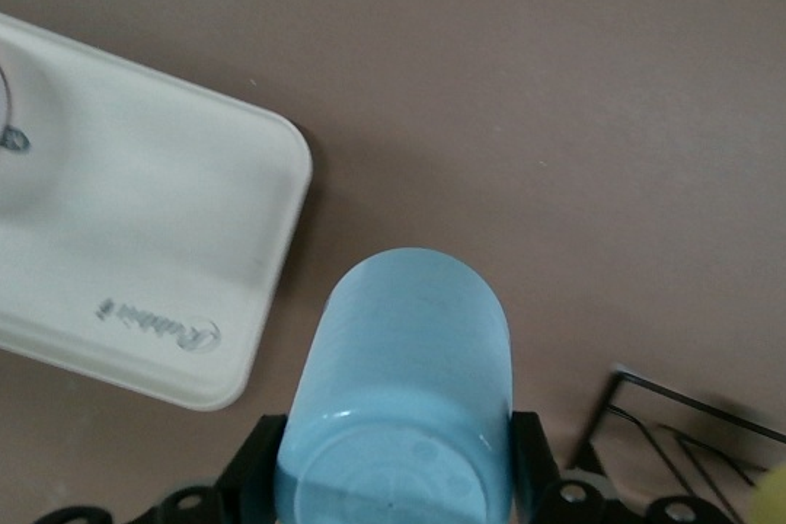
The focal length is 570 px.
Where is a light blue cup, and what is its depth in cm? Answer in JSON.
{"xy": [393, 473], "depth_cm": 12.8}
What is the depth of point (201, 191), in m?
0.38
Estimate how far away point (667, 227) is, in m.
0.39
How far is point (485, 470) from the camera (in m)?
0.13
